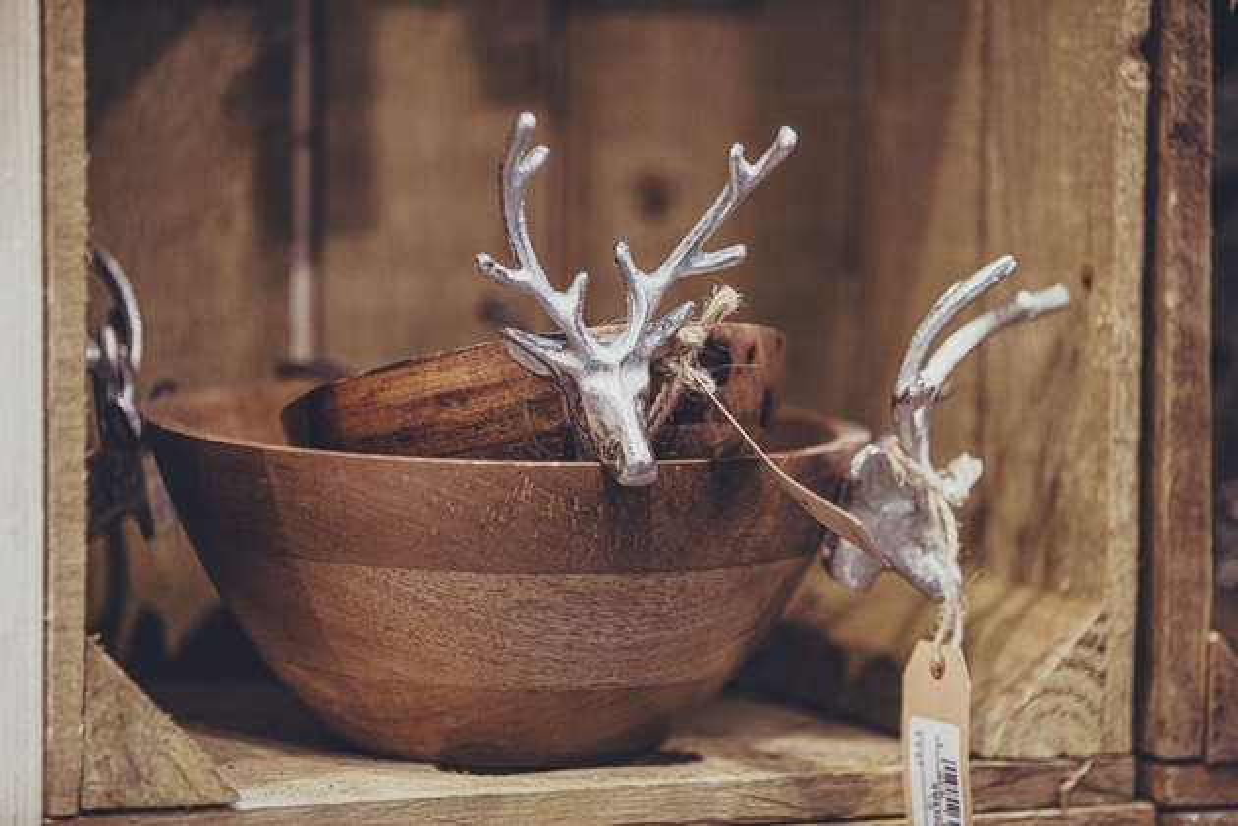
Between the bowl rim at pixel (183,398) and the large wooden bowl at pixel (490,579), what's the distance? Roughly 246 mm in a straight line.
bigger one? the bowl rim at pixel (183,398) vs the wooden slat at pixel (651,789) It's the wooden slat.
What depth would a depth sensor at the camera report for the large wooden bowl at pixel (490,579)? 795 mm from the camera.
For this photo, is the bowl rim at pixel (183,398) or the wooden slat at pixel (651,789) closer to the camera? It looks like the wooden slat is nearer.
